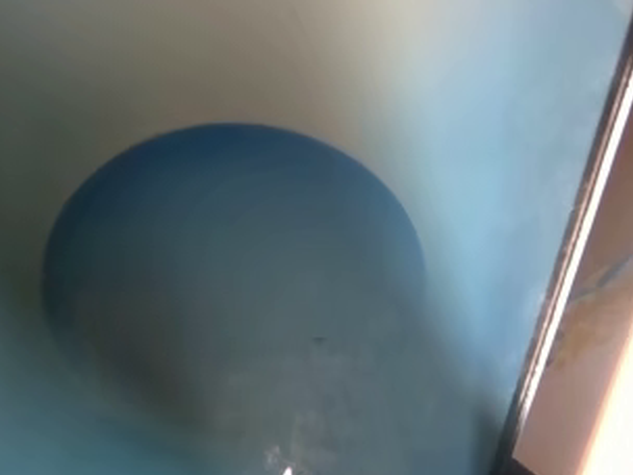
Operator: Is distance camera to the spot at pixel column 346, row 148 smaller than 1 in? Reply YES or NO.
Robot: NO
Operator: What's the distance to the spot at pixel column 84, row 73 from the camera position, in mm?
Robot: I'd say 63 mm.
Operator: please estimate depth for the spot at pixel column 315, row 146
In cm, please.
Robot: That's 6.9 cm.
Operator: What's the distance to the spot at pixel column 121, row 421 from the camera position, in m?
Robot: The spot at pixel column 121, row 421 sits about 0.082 m away.
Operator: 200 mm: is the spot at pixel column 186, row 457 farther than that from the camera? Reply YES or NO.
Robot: NO
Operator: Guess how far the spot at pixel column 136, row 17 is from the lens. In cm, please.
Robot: Its depth is about 6.1 cm.
